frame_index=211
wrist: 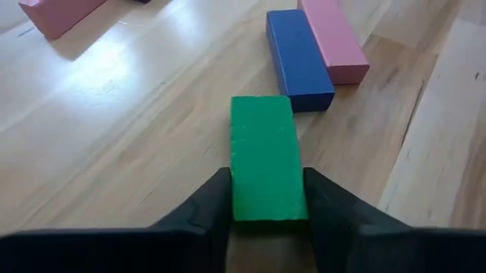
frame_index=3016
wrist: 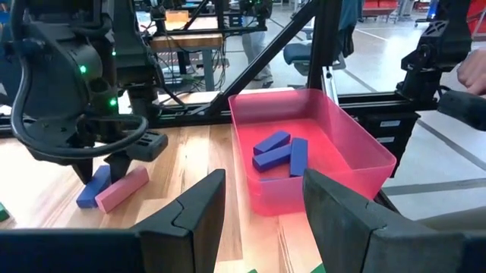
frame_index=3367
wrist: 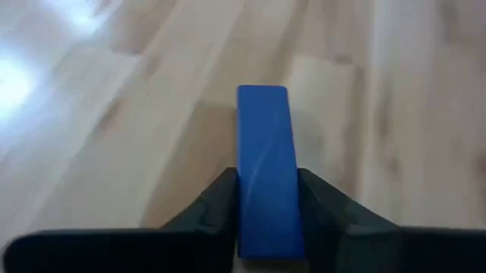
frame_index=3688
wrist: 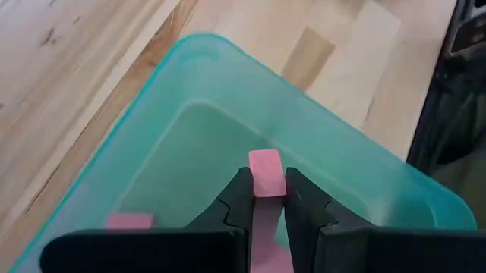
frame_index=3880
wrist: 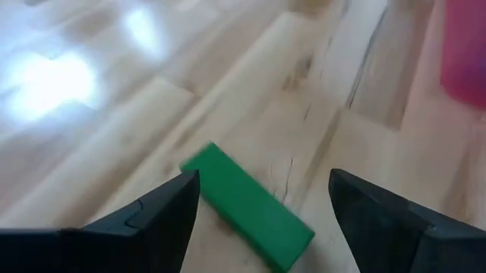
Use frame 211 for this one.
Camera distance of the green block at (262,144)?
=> 102 mm
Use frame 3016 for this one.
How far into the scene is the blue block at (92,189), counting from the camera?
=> 341 mm
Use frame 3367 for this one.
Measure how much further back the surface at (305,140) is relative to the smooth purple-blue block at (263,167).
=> 21 mm
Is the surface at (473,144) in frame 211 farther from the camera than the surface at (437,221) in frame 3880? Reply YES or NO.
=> YES
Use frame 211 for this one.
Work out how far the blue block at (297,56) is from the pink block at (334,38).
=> 25 mm
